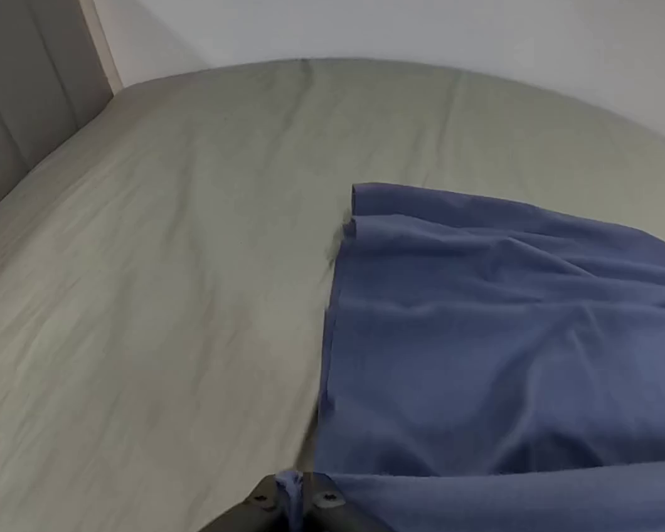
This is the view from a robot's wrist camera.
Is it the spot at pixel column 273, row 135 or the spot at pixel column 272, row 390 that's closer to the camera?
Closer: the spot at pixel column 272, row 390
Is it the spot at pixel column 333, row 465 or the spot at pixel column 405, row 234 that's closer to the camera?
Closer: the spot at pixel column 333, row 465
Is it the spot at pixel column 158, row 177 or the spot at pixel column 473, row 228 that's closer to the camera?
Closer: the spot at pixel column 473, row 228
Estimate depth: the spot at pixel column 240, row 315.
Somewhere near 22.2 centimetres.
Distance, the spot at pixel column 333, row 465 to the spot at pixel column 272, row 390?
My estimate is 5.5 centimetres.
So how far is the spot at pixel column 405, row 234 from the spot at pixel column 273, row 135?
approx 22.6 centimetres
